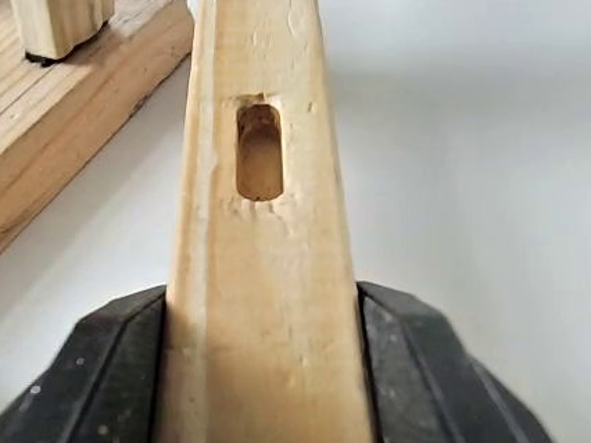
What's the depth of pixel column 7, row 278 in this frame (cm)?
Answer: That's 12.9 centimetres.
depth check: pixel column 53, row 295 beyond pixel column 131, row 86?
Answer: no
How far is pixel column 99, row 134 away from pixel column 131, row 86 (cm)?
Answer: Somewhere around 2.7 centimetres.
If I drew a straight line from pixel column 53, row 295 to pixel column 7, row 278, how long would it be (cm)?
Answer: I'd say 1.9 centimetres.
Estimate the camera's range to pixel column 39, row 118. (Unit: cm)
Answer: That's 14.6 centimetres.
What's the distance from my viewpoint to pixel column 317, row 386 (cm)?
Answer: I'd say 7.4 centimetres.
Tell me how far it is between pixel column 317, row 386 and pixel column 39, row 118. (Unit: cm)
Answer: I get 13.4 centimetres.
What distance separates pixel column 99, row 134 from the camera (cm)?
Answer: The camera is 17.0 centimetres from pixel column 99, row 134.
